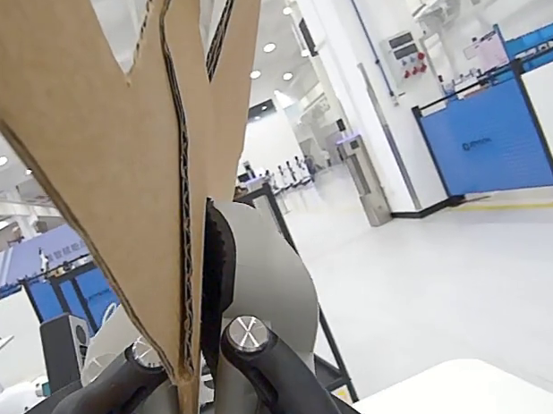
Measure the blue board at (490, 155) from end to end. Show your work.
Actual size ≈ 83.1 cm
Edges: (467, 96), (504, 189)
Size in the image = √((504 - 467)² + (189 - 96)²) = 100 px
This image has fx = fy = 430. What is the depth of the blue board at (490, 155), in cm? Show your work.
Distance = focal length × actual size / size in the image = 430 × 83.1 / 100 = 357.3 cm
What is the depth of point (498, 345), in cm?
179.2
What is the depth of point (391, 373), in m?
1.952
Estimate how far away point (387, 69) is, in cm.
374.7
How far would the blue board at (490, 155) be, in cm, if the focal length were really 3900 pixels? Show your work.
Distance = focal length × actual size / size in the image = 3900 × 83.1 / 100 = 3240.9 cm
